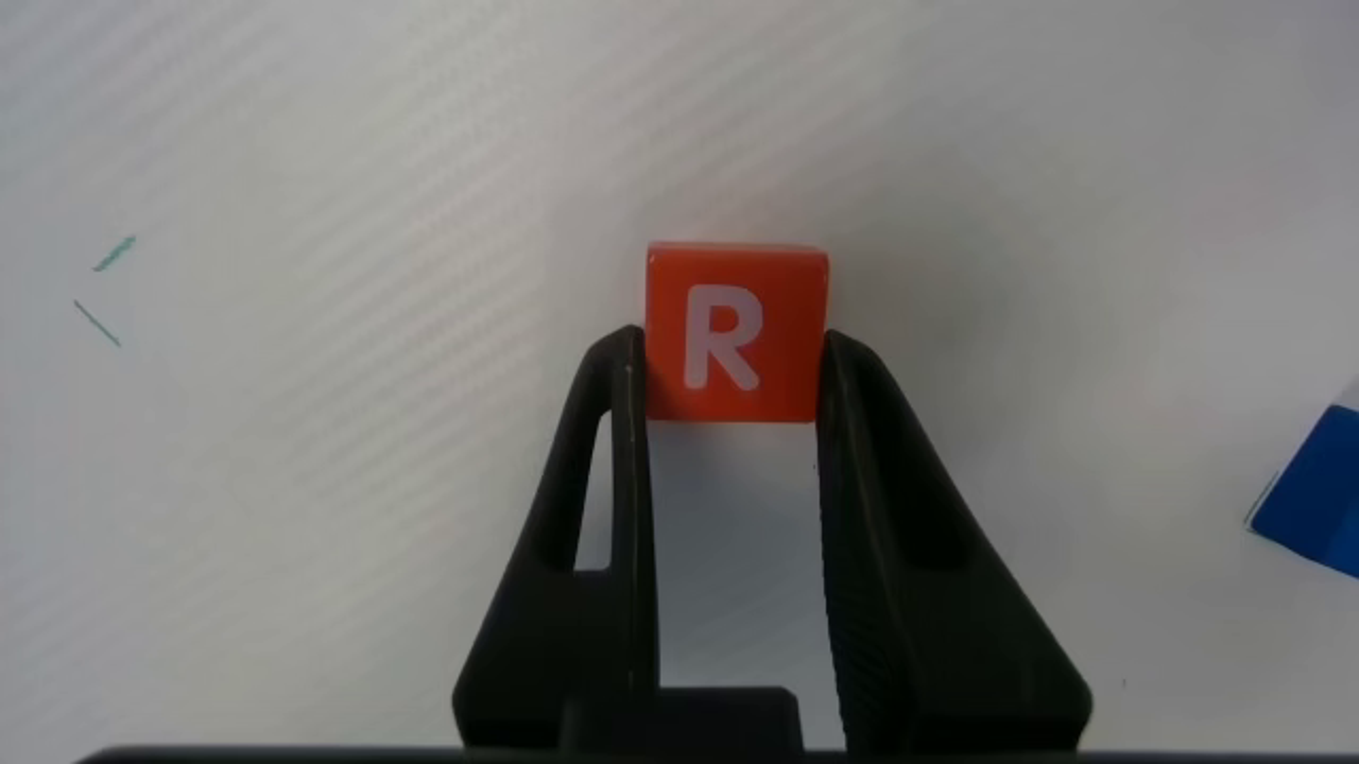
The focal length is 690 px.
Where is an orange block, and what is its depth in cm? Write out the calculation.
Position in the image: (733, 293)
Opposite edges: (645, 331), (822, 334)
Size in pixels = sqrt((822 - 645)^2 + (334 - 331)^2) = 177 px
Real size ≈ 2.9 cm
Depth = focal length * real size / size in pixels = 690 * 2.9 / 177 = 11.3 cm
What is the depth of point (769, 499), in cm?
13.9
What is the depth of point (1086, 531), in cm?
14.3
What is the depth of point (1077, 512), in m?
0.14
